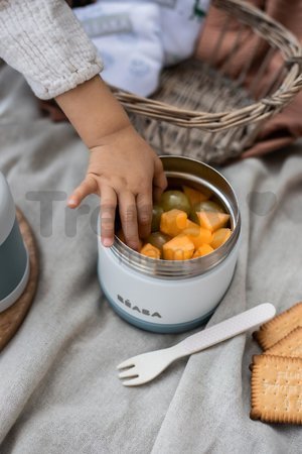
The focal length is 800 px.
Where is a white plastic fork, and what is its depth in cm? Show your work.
Pixel: (192, 345)
Endpoints: (120, 377), (273, 307)
Size in pixels = sqrt((273 - 120)^2 + (377 - 307)^2) = 168 px
Actual size ≈ 11.5 cm
Depth = focal length * actual size / size in pixels = 800 * 11.5 / 168 = 54.8 cm
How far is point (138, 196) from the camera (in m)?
0.524
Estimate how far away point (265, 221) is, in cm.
63.1
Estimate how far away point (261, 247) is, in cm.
62.5
